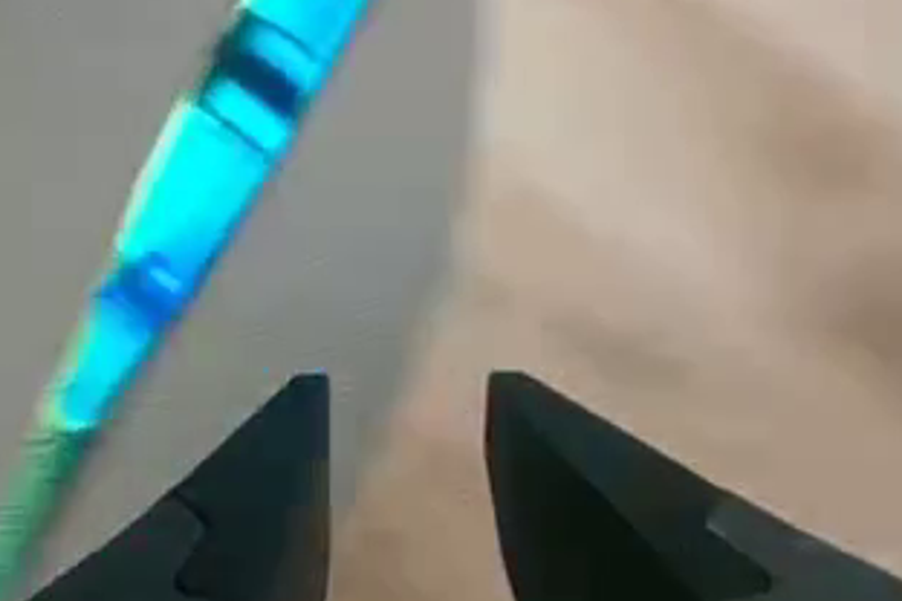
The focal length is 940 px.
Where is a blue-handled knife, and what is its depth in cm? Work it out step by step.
Pixel: (224, 154)
Opposite edges: (122, 214), (210, 269)
Span in pixels = √((210 − 122)² + (269 − 214)²) = 104 px
Actual span ≈ 2.0 cm
Depth = focal length × actual span / span in pixels = 940 × 2.0 / 104 = 18.1 cm
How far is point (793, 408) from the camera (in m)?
0.174
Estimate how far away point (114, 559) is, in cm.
6.3
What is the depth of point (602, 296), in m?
0.176
